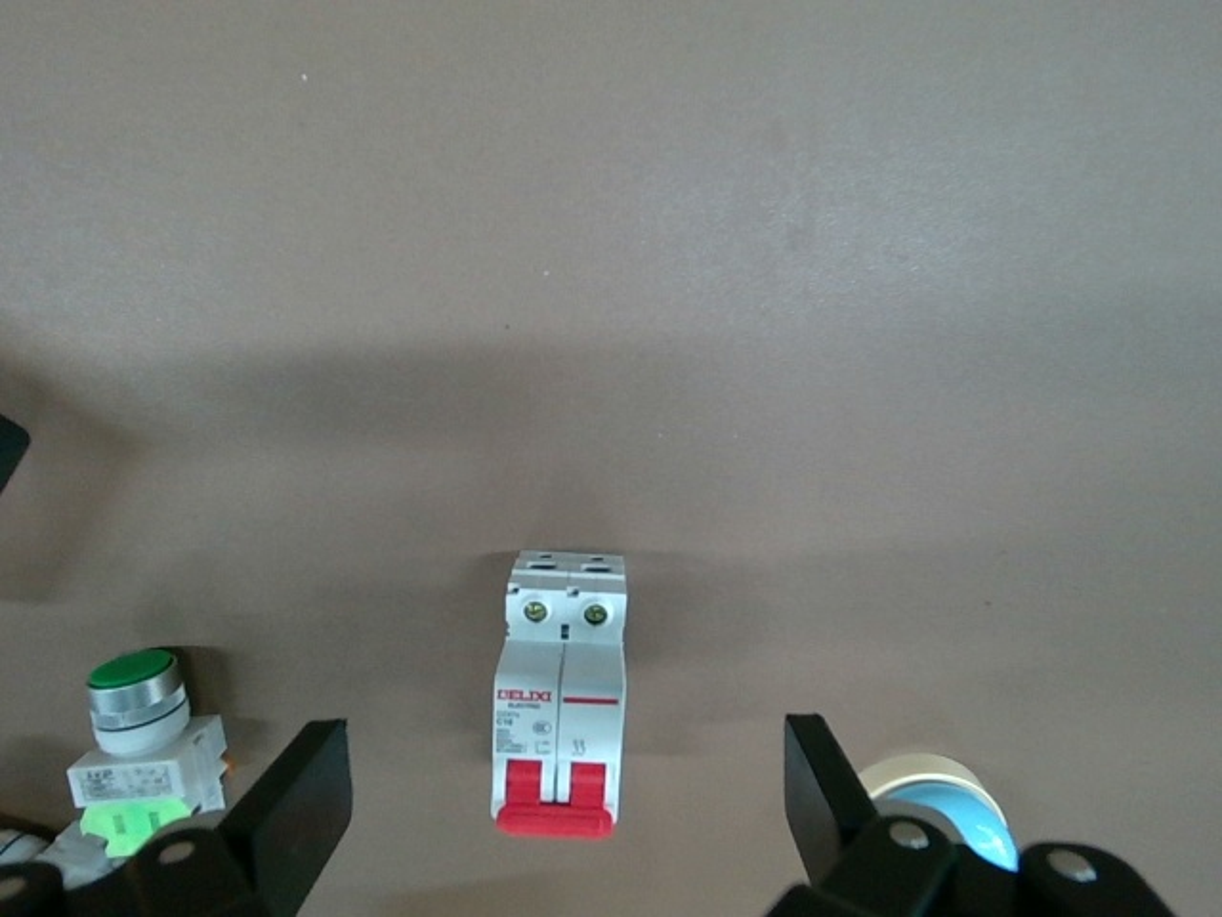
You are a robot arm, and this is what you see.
How much is the width of the circuit breaker? Roughly is fine.
36 mm
What's the end-to-end length of the circuit breaker? Roughly is fine.
86 mm
which one closer to camera, the circuit breaker or the blue-capped button?
the circuit breaker
